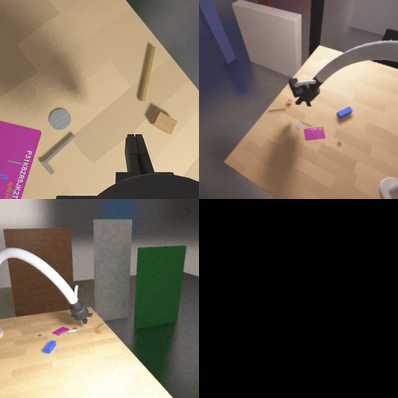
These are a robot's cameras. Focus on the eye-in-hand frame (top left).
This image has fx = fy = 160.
How far is the coin near x=60, y=119 from me, looking through this camera, in inches? Leave out the unit. -> 8.0
Estimate how far from the lens the card near x=6, y=161 is. (Unit: inches) Leave out the unit. -> 7.6
Looking at this photo, what's the depth of the point at x=159, y=36, in inches? Leave out the unit. -> 50.2
Which object, the point at x=28, y=186 or the point at x=135, y=52, has more distance to the camera? -> point at x=135, y=52
Could you tell me how far apart the card near x=6, y=161 and the block near x=163, y=122 really are, in inches? Leave out the unit. -> 7.7
Estimate the distance from the camera to the point at x=0, y=11. (Unit: inches) Leave out the unit. -> 8.5
What's the distance to the block near x=163, y=122 from the camera position, in inches? Leave out the unit. -> 8.1
distance camera the hex key near x=55, y=153
(Unit: inches) Leave out the unit. -> 7.7
